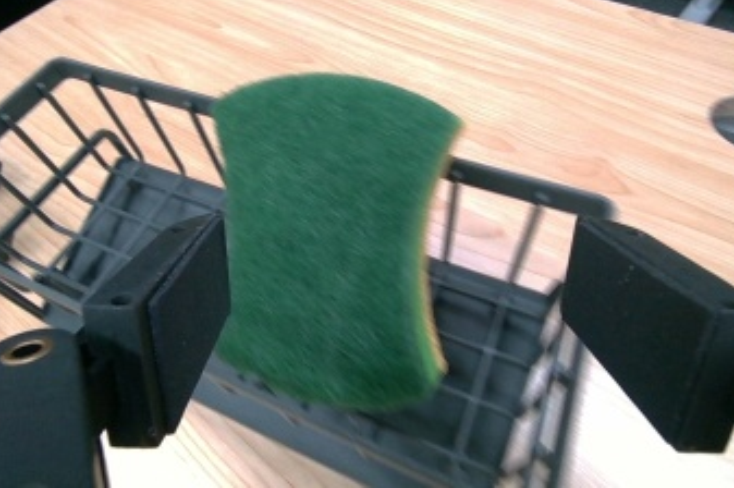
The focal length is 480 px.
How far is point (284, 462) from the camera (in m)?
0.20
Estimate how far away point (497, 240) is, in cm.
25.2
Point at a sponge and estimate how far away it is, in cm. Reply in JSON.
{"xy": [332, 236], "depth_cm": 13.9}
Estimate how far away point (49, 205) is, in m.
0.29
